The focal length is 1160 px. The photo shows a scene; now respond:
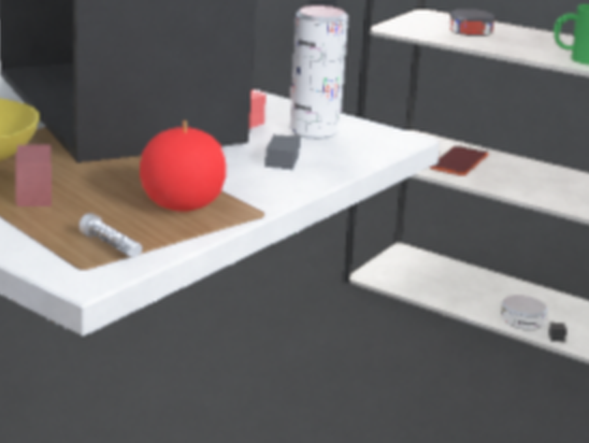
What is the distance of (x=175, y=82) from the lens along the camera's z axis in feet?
3.738

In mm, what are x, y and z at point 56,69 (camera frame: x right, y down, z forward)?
(-288, -183, 1380)

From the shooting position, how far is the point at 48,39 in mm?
1384

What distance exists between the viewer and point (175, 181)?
0.991 m

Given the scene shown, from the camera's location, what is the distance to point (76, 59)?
1.083 metres

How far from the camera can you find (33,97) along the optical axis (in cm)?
127.4

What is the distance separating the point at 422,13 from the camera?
2.377 metres

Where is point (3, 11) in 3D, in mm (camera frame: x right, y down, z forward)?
(-347, -249, 1343)

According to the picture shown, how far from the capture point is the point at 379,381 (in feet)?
6.869

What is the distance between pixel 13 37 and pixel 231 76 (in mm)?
345

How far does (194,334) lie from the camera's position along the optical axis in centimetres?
219.2

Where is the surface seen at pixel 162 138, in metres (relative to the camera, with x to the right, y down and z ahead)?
(-0.115, -0.072, 1.006)

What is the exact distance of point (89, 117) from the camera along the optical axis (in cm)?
111.0
